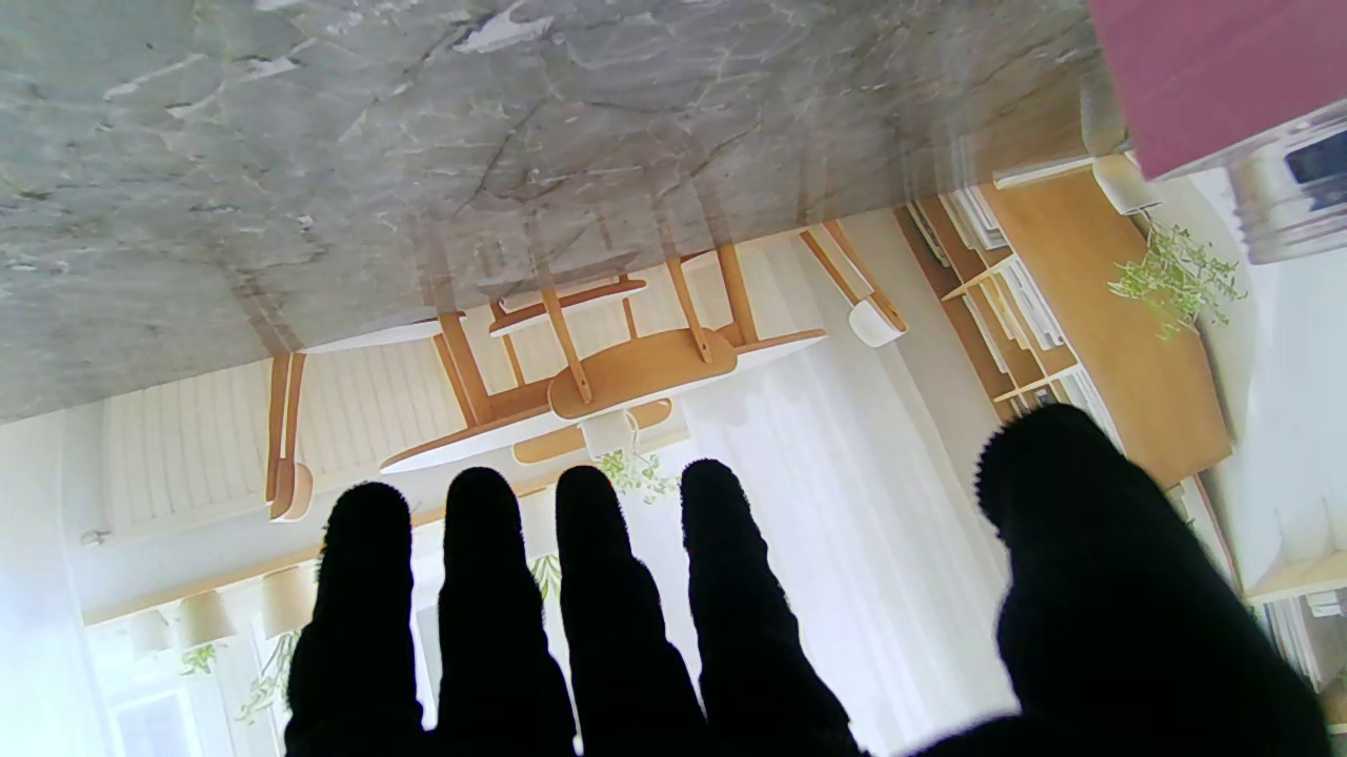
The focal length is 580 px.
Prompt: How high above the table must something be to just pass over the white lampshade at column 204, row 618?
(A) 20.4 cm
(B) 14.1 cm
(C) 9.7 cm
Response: A

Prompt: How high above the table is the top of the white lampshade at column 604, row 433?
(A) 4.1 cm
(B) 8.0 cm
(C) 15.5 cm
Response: C

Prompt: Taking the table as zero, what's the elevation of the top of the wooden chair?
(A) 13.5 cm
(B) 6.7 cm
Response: A

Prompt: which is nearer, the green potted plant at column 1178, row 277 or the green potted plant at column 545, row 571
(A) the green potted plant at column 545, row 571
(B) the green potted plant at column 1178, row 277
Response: A

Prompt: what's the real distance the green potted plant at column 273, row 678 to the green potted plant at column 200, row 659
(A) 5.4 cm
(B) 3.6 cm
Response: A

